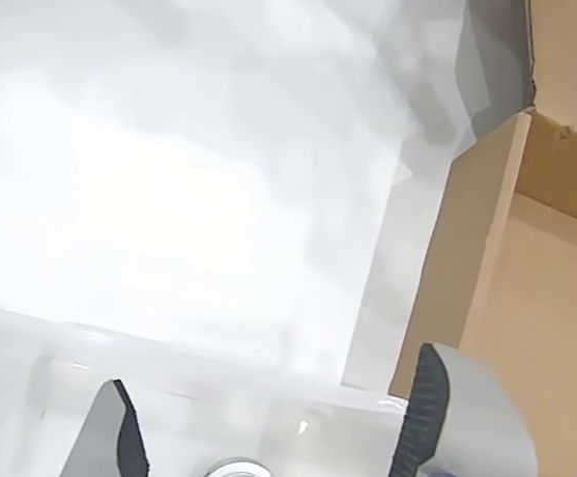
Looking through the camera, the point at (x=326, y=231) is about 31.0 centimeters away.
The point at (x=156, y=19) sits 31.1 centimeters from the camera.
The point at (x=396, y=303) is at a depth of 31.1 centimeters.
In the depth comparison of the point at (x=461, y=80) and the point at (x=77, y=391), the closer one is the point at (x=77, y=391).
